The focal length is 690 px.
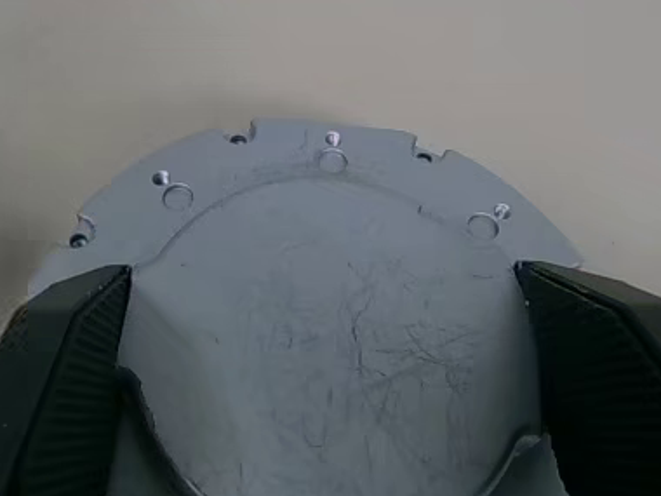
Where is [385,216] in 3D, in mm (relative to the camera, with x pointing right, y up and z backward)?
(8, 5, -103)

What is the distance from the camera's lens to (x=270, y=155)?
4.37 inches

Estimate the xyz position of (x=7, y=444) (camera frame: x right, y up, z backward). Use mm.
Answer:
(-28, -17, -57)

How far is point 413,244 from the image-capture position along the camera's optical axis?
4.00 inches

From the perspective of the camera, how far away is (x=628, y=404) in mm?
76

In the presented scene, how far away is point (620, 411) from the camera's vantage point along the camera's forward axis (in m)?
0.077

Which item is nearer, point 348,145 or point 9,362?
point 9,362

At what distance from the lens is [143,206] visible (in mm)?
104

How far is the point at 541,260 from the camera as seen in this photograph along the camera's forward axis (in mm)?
107

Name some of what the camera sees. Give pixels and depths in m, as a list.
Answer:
- lid (331,371): 0.091 m

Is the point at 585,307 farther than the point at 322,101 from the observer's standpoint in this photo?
No

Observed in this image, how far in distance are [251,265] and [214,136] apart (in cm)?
2.7

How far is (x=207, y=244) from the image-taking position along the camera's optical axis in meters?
0.097

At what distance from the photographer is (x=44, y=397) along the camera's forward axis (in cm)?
6.1

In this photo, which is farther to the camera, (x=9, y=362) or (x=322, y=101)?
(x=322, y=101)

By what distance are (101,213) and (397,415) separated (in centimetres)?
5.3

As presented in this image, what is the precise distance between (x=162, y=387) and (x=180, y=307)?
0.011 m
